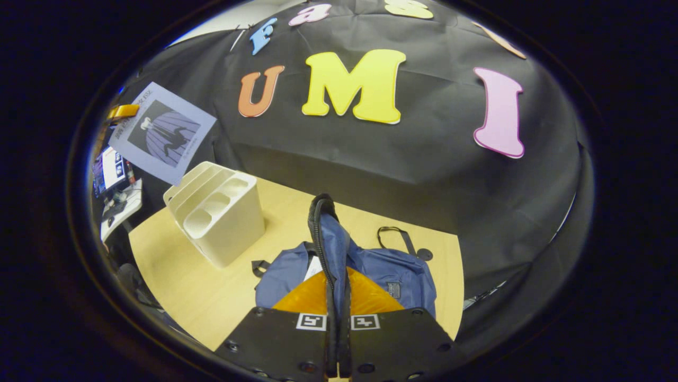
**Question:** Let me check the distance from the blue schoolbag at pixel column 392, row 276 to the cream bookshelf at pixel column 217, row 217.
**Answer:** 426 millimeters

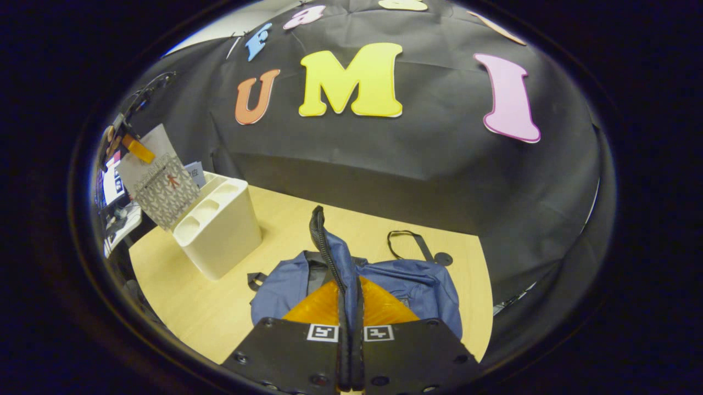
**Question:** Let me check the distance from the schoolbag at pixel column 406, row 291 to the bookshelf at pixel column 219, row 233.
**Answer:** 418 millimeters

